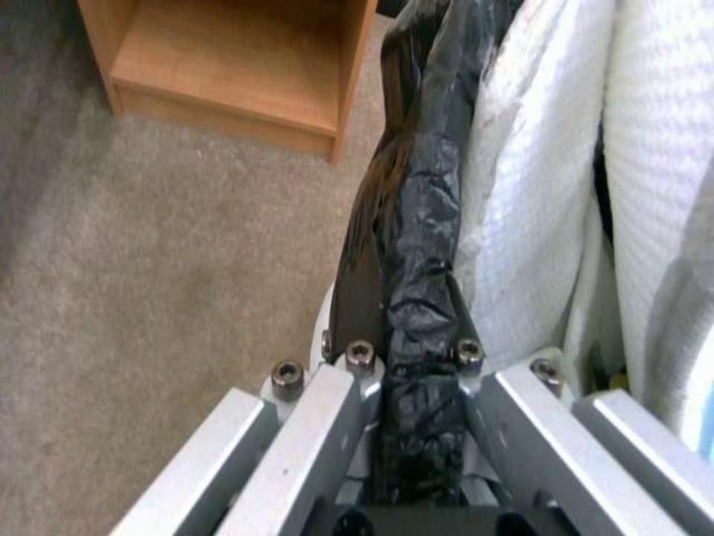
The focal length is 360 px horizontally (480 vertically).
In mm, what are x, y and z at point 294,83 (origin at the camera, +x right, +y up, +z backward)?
(-107, 252, -658)

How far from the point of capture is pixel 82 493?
17.37 inches

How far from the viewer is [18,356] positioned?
0.469 meters

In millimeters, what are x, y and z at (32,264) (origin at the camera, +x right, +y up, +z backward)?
(-453, 5, -509)

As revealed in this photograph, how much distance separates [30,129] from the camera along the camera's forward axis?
570 mm

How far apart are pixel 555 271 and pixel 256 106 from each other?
23.00 inches

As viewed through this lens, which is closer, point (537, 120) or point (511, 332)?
point (537, 120)

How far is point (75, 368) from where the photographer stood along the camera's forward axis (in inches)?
18.97

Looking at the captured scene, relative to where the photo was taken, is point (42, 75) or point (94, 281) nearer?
point (94, 281)

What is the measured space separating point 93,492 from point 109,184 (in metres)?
0.342

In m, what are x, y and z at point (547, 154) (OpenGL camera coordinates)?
(0.064, 0.028, -0.119)

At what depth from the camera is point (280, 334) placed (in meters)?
0.573

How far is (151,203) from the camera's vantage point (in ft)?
1.918

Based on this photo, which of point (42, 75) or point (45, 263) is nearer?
point (45, 263)

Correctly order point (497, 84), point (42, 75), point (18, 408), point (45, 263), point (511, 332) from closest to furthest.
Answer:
point (497, 84) < point (511, 332) < point (18, 408) < point (45, 263) < point (42, 75)

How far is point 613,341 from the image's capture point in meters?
0.139

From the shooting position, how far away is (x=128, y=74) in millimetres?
572

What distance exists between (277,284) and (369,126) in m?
0.337

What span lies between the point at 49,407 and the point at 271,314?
29.3 cm

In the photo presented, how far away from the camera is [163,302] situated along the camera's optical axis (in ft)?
1.774

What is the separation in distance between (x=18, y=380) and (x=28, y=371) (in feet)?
0.039

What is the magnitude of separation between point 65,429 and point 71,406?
0.021 m

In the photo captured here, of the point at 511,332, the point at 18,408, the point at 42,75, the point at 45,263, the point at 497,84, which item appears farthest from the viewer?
the point at 42,75
